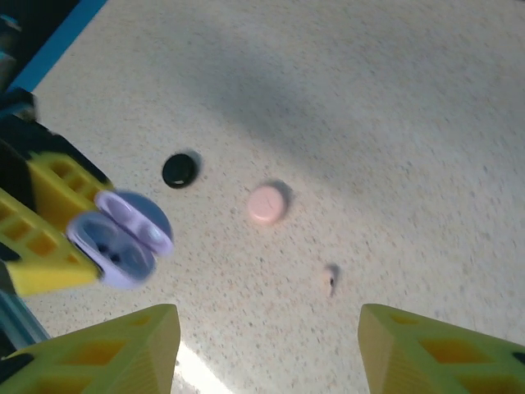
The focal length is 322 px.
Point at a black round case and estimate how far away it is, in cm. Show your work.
Location: (181, 170)
Edge pixels: (179, 154), (179, 188)
Apparent span = 188 − 154 = 34 px
True span ≈ 4.6 cm
Distance from the camera = focal length × true span ÷ apparent span = 322 × 4.6 ÷ 34 = 43.6 cm
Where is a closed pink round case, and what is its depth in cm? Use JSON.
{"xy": [267, 203], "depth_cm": 38.3}
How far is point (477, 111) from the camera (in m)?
0.370
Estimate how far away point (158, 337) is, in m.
0.078
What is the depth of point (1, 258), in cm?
14.0
